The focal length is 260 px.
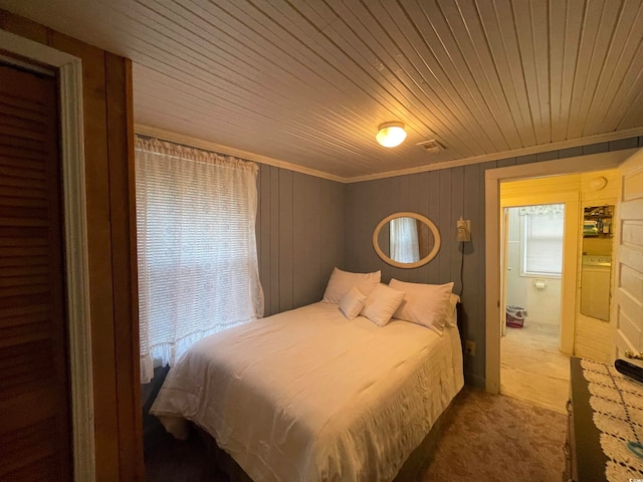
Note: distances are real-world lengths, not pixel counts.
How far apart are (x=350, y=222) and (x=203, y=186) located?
6.49 ft

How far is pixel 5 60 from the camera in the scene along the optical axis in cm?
78

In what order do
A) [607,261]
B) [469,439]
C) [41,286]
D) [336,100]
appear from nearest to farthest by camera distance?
[41,286], [336,100], [469,439], [607,261]

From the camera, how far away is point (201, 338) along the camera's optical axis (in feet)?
6.81

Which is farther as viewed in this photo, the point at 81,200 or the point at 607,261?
the point at 607,261

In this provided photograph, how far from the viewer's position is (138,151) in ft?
5.81

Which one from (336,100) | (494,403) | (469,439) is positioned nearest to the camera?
(336,100)

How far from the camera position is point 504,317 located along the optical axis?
407 centimetres

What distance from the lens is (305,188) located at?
3.05 metres

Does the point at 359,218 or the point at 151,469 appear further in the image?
the point at 359,218

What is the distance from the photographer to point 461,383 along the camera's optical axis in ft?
7.70

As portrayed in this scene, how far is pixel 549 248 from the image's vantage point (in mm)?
4582

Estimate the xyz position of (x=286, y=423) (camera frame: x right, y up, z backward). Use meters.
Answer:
(-0.16, -0.83, -1.19)

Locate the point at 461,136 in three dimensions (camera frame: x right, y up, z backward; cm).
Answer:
(109, 82, -203)

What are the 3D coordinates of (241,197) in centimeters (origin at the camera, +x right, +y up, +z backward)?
(-73, 40, -239)

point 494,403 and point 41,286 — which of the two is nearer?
point 41,286

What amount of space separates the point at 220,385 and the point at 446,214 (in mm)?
2572

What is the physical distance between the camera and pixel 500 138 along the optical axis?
207cm

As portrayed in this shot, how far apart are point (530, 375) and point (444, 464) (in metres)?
1.85

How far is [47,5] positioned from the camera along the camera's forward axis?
82 centimetres

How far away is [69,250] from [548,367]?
4.28 meters

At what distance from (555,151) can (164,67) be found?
2896 millimetres

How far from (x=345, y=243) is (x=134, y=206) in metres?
2.79
